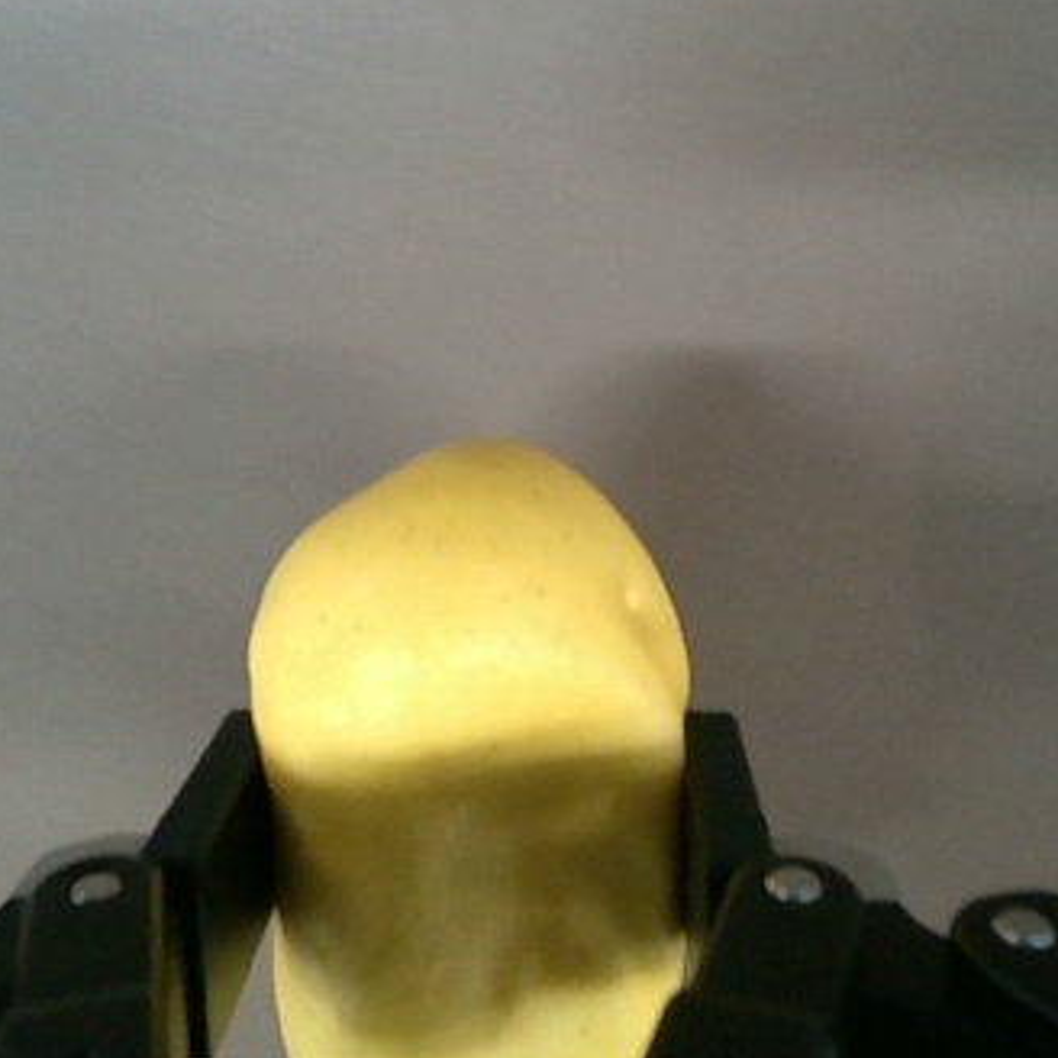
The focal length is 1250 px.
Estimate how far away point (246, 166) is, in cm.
20.9
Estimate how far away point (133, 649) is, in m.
0.237
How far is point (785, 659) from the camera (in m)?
0.219
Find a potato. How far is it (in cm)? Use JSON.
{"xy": [469, 604], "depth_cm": 12.7}
